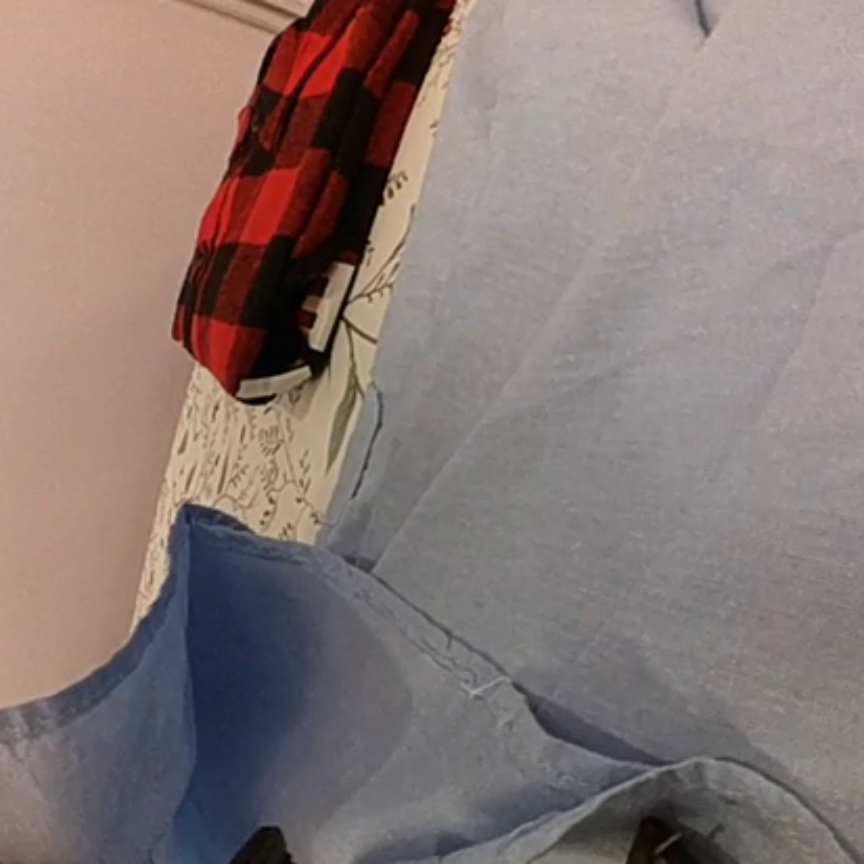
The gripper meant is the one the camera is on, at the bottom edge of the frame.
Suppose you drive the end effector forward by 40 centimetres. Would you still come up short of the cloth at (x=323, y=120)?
no
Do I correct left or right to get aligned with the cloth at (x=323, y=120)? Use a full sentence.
Measured against the claw, the cloth at (x=323, y=120) lies left.
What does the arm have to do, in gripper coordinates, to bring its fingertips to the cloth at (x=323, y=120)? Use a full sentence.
The fingertips will meet the cloth at (x=323, y=120) after a gripper-frame move of 5.2 centimetres to the left, 11.3 centimetres up and 23.7 centimetres forward.
